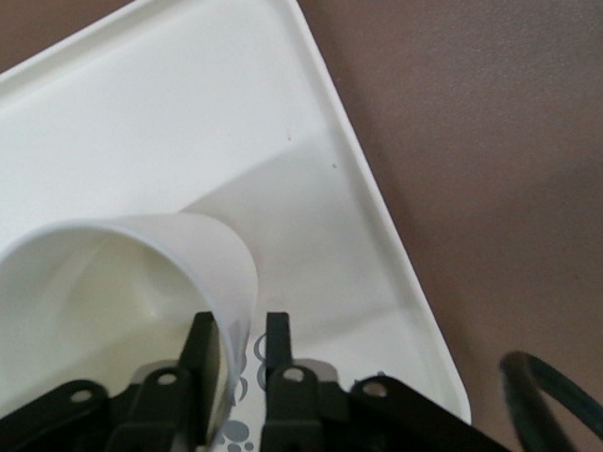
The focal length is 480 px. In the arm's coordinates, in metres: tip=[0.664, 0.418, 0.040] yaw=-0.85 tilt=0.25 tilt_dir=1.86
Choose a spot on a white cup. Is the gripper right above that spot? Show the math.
White cup: at (90, 298)
Where the gripper would land: (240, 336)
Gap right in the picture: about -0.062 m
Gap up in the picture: about 0.008 m
Picture right, in the arm's axes = (cos(yaw), sin(yaw)) = (cos(-0.85), sin(-0.85)) = (0.660, -0.751)
Picture up, in the arm's axes = (-sin(yaw), cos(yaw)) = (0.751, 0.660)
Move = gap right * picture right + gap up * picture up = -0.062 * (0.660, -0.751) + 0.008 * (0.751, 0.660) = (-0.035, 0.052) m
Goal = tip + move = (0.664, 0.418) + (-0.035, 0.052) = (0.629, 0.470) m
Length of the move = sqrt((-0.035)^2 + 0.052^2) = 0.063 m
Lined up (within 0.02 m)? 0.063 >= 0.02, so no
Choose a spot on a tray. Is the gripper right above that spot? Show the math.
Tray: at (195, 102)
Where the gripper would land: (240, 336)
Gap right in the picture: about -0.029 m
Gap up in the picture: about 0.085 m
Picture right, in the arm's axes = (cos(yaw), sin(yaw)) = (cos(-0.85), sin(-0.85)) = (0.660, -0.751)
Picture up, in the arm's axes = (-sin(yaw), cos(yaw)) = (0.751, 0.660)
Move = gap right * picture right + gap up * picture up = -0.029 * (0.660, -0.751) + 0.085 * (0.751, 0.660) = (0.045, 0.078) m
Goal = tip + move = (0.664, 0.418) + (0.045, 0.078) = (0.709, 0.496) m
Length of the move = sqrt(0.045^2 + 0.078^2) = 0.090 m
Lined up (within 0.02 m)? 0.090 >= 0.02, so no
